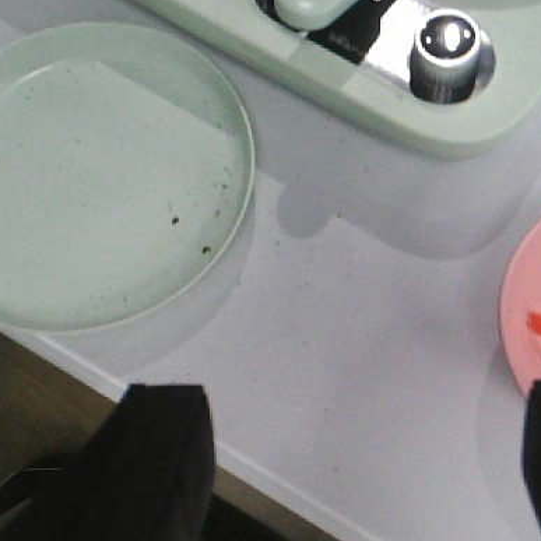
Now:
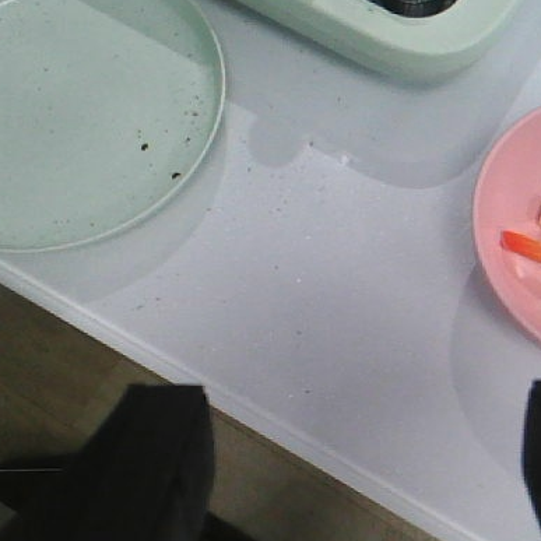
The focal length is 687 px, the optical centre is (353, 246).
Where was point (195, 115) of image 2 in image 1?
[224, 187]
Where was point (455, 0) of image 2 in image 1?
[484, 86]
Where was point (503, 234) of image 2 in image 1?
[531, 315]
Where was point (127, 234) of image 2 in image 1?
[160, 309]
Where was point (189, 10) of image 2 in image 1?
[218, 81]
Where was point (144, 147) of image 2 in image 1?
[175, 221]
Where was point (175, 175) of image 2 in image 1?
[205, 249]
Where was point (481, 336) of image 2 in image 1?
[506, 417]
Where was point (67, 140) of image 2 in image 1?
[101, 213]
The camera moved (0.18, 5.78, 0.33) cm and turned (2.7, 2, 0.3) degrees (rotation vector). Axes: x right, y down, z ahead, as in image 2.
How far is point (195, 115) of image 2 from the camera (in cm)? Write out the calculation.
Match in image 1: (224, 187)
Lens distortion: small
With the camera's turn undone = (224, 187) rotated by (-2.7, -2, -0.3) degrees = (199, 220)
Shift in y = 220 − 115 = 105 px
Pixels from centre = 220 − 246 = -26 px
Depth = (focal length × move down − pixels from centre × move ahead) ÷ shift = (687 × 5.78 − (-26) × 0.33) ÷ 105 = (3970.86 − (-8.58)) ÷ 105 = 3979.44 ÷ 105 = 37.9 cm
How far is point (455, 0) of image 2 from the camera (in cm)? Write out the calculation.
Match in image 1: (484, 86)
Lens distortion: small
With the camera's turn undone = (484, 86) rotated by (-2.7, -2, -0.3) degrees = (457, 120)
Shift in y = 120 − 0 = 120 px
Pixels from centre = 120 − 246 = -126 px
Depth = (focal length × move down − pixels from centre × move ahead) ÷ shift = (687 × 5.78 − (-126) × 0.33) ÷ 120 = (3970.86 − (-41.58)) ÷ 120 = 4012.44 ÷ 120 = 33.4 cm
